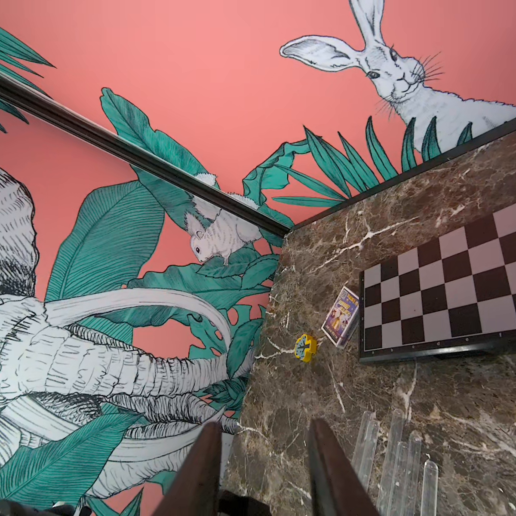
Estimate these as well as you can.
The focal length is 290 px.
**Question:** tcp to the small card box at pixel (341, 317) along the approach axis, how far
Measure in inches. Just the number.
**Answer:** 14.2

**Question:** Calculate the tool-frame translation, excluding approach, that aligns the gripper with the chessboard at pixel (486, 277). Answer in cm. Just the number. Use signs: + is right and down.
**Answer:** (24.6, 6.4)

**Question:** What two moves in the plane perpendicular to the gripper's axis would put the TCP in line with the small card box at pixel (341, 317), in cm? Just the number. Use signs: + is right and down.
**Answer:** (14.0, 22.0)

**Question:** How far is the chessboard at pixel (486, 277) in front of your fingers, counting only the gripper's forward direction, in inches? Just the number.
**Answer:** 8.6

